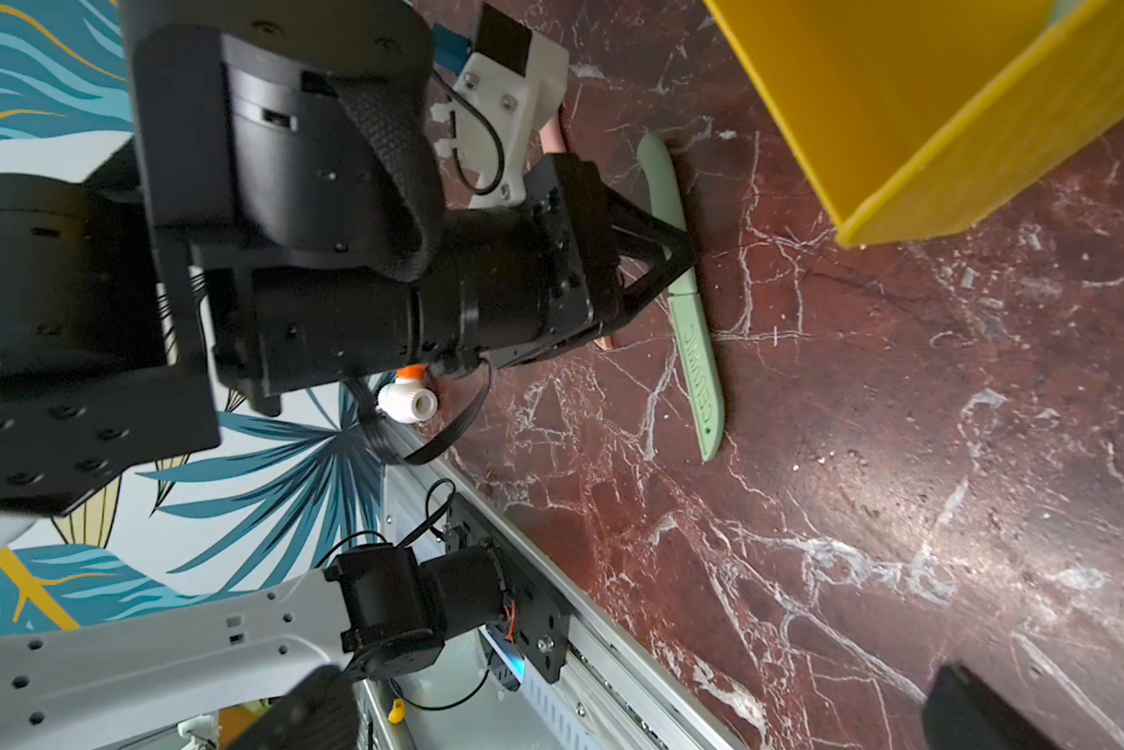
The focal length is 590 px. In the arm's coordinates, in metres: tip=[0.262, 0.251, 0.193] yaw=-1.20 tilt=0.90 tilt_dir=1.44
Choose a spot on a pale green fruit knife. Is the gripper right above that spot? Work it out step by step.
Pale green fruit knife: at (697, 358)
Going straight down, the gripper lands at: (1004, 480)
Gap right in the picture ≈ -0.148 m
Gap up in the picture ≈ 0.034 m
Picture right, in the arm's axes = (cos(yaw), sin(yaw)) = (cos(-1.20), sin(-1.20)) = (0.362, -0.932)
Picture up, in the arm's axes = (-sin(yaw), cos(yaw)) = (0.932, 0.362)
Move = gap right · picture right + gap up · picture up = -0.148 · (0.362, -0.932) + 0.034 · (0.932, 0.362) = (-0.022, 0.150) m
New position = tip + move = (0.262, 0.251) + (-0.022, 0.150) = (0.240, 0.401) m
Distance to move = √((-0.022)² + 0.150²) = 0.152 m
Lined up (within 0.02 m)? 0.152 ≥ 0.02, so no
